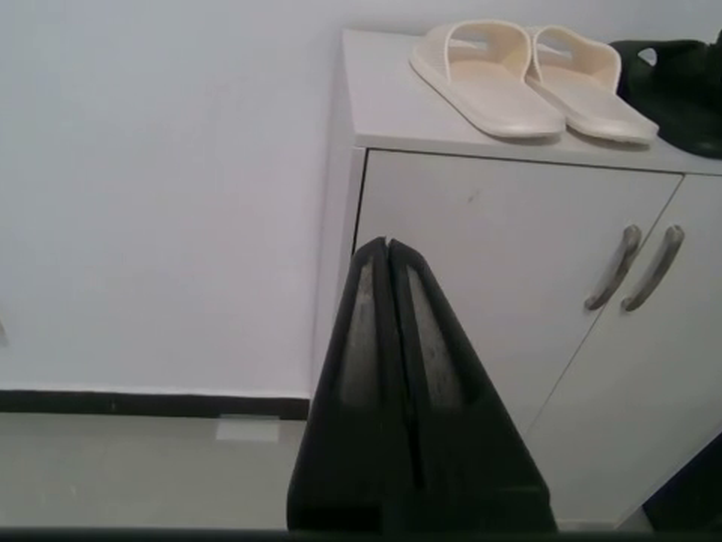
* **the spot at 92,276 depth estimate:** 66 centimetres.
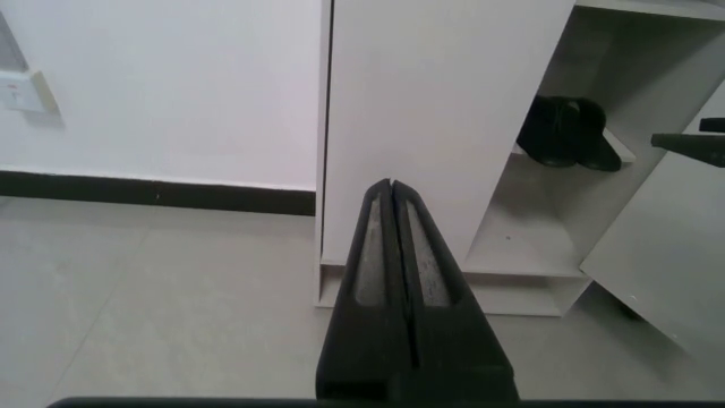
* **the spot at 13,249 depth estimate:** 66 centimetres.
